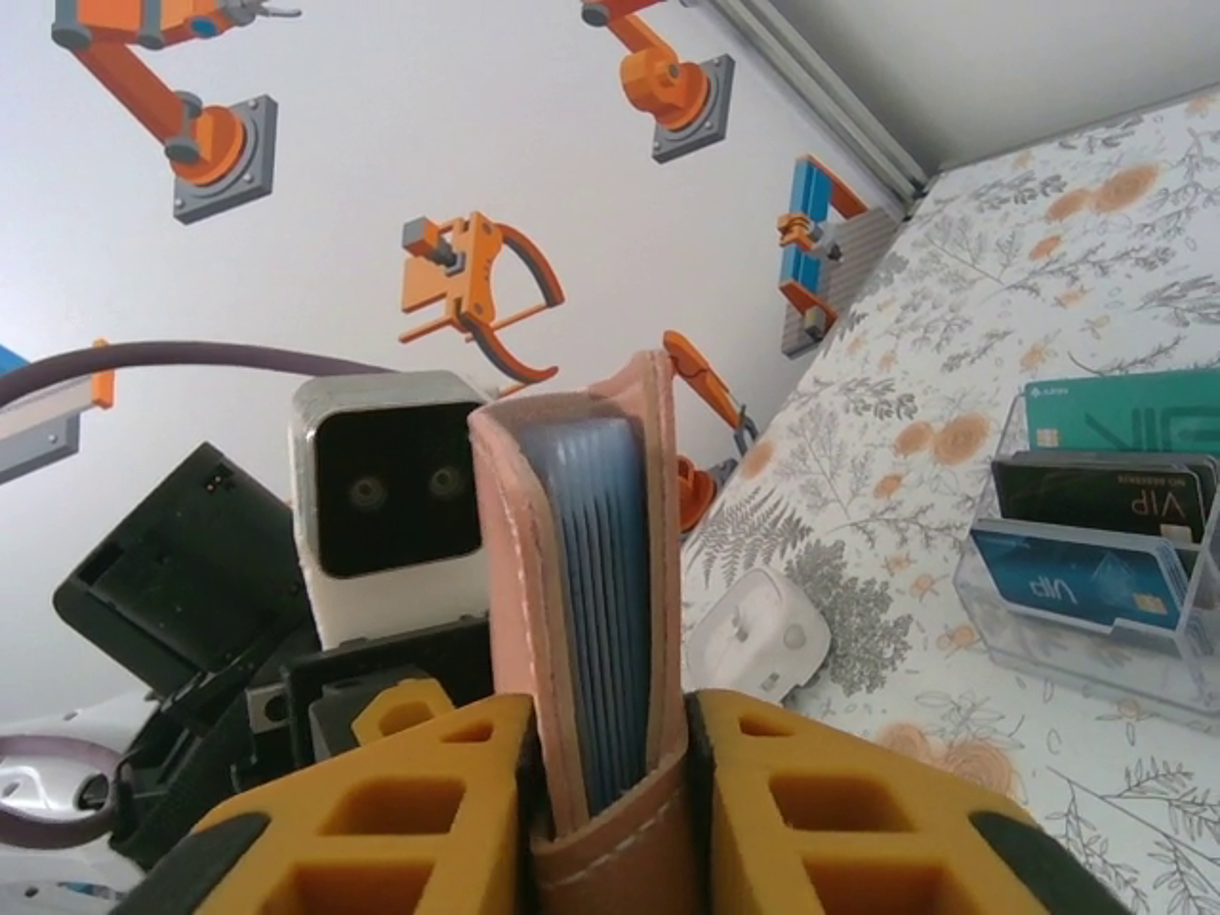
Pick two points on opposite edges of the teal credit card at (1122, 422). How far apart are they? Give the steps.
Real span ≈ 3.2 cm
Endpoints: (1122, 376), (1122, 450)
Span in the image = 450 - 376 = 74 px
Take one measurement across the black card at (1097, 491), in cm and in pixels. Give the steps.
Real span ≈ 2.8 cm
Endpoints: (1095, 528), (1100, 463)
Span in the image = √((1100 - 1095)² + (528 - 463)²) = 65 px
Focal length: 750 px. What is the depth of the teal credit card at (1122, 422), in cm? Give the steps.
Depth = focal length × real span / span in the image = 750 × 3.2 / 74 = 32.4 cm
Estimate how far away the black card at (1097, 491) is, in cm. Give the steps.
Depth = focal length × real span / span in the image = 750 × 2.8 / 65 = 32.3 cm
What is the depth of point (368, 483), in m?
0.17
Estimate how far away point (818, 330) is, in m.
0.80
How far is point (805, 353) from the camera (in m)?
0.80
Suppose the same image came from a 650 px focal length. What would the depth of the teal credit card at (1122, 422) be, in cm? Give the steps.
Depth = focal length × real span / span in the image = 650 × 3.2 / 74 = 28.1 cm
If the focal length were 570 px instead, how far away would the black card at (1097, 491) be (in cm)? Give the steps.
Depth = focal length × real span / span in the image = 570 × 2.8 / 65 = 24.6 cm
